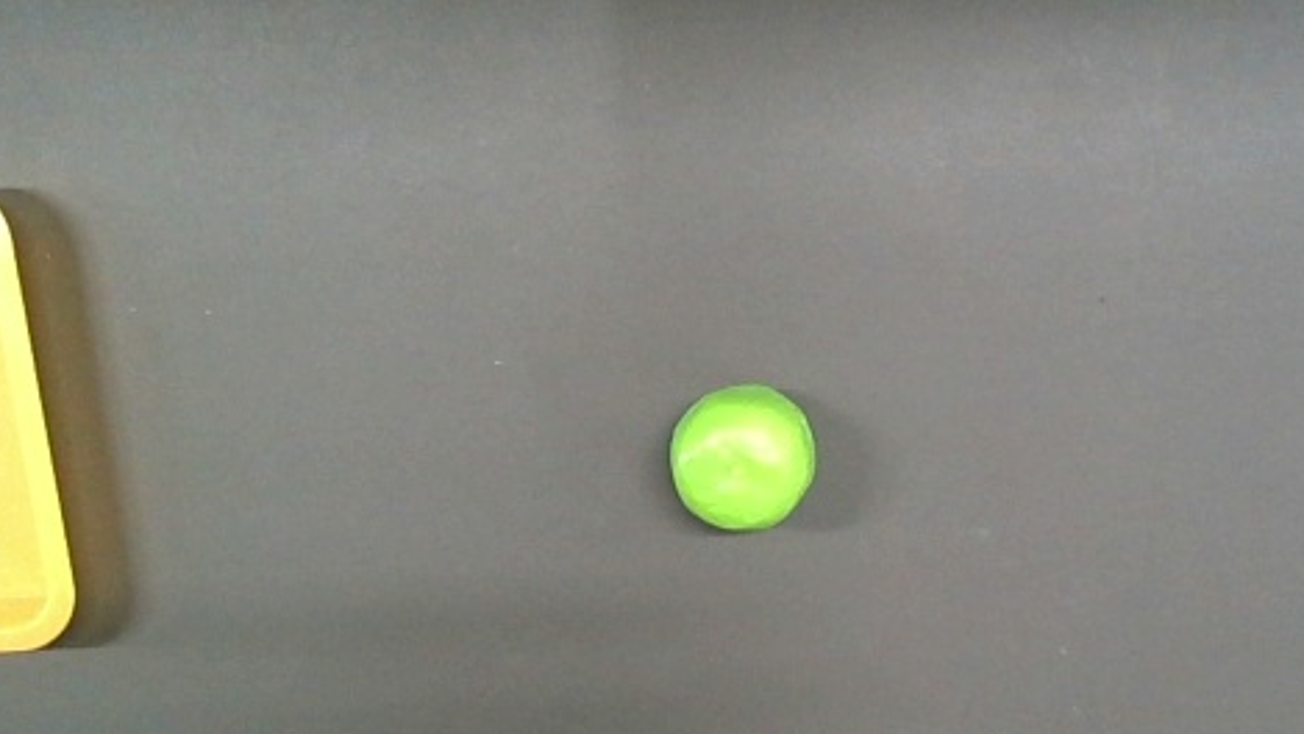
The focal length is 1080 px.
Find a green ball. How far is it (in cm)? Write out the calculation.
Position in the image: (740, 446)
Opposite edges: (742, 385), (742, 529)
Span in pixels = 529 − 385 = 144 px
Real span ≈ 7.5 cm
Depth = focal length × real span ÷ span in pixels = 1080 × 7.5 ÷ 144 = 56.2 cm
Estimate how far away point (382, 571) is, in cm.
62.9
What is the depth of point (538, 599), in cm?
63.1
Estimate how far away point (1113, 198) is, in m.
0.59
